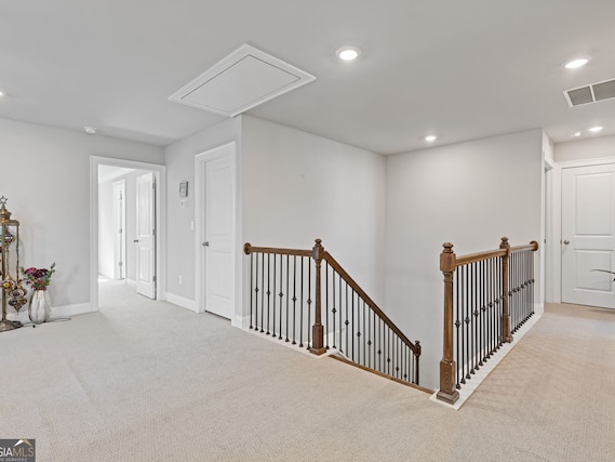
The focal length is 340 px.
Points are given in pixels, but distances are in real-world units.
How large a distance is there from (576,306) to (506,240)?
2.42 metres

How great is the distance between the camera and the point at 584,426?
187 cm

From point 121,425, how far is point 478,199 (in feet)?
15.6

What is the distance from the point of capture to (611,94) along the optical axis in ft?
10.2

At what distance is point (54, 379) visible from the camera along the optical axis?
2516 mm

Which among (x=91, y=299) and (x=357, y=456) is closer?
(x=357, y=456)

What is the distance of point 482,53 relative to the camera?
2.42 m

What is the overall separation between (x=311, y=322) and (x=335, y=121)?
2609 millimetres

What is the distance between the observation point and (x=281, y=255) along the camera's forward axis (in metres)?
3.76

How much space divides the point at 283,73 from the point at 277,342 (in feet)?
7.99

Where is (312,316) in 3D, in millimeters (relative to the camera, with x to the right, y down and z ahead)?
(76, 1171, 4624)

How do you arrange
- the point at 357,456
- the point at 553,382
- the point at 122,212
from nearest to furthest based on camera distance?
the point at 357,456 < the point at 553,382 < the point at 122,212

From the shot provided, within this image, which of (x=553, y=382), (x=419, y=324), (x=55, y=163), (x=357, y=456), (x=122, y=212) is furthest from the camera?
(x=122, y=212)

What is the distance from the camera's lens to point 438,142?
4.92 meters

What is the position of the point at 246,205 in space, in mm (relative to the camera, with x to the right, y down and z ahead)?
(-677, -290, 3796)

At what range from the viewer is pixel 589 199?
4661mm

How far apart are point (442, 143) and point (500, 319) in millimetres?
2737

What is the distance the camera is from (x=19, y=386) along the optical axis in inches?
94.1

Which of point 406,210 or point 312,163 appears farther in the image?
point 406,210

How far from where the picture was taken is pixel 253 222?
152 inches

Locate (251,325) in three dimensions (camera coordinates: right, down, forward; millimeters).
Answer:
(-629, 1056, 3797)

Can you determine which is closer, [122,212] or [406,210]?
[406,210]

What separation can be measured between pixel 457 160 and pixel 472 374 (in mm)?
3368
